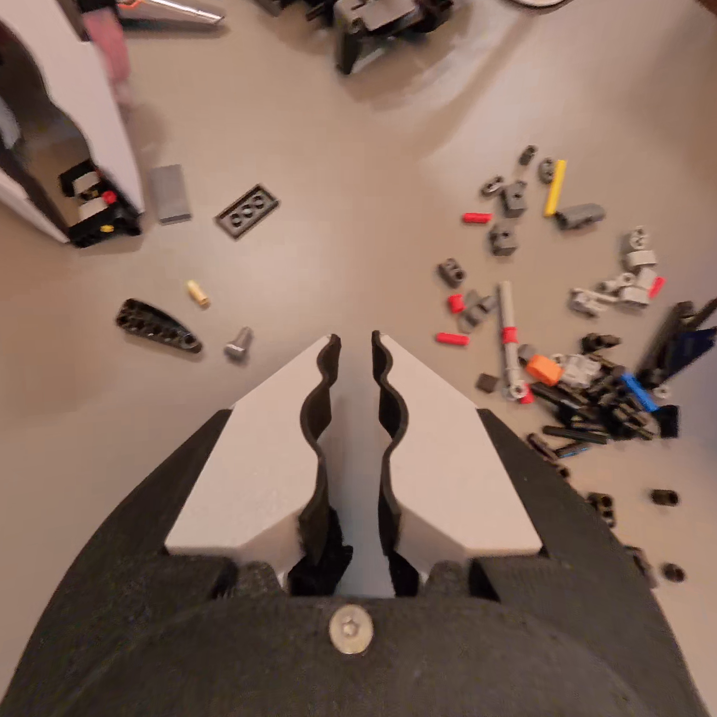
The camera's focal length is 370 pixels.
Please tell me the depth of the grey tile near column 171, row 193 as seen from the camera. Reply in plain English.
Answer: 0.198 m or so.
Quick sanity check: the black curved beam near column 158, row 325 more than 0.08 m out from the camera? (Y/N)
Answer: Y
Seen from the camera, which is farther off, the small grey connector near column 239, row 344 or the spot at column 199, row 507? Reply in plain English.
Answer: The small grey connector near column 239, row 344 sits farther back.
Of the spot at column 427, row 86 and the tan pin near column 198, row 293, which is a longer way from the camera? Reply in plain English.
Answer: It's the spot at column 427, row 86.
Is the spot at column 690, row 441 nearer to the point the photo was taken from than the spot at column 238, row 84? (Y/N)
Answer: Y
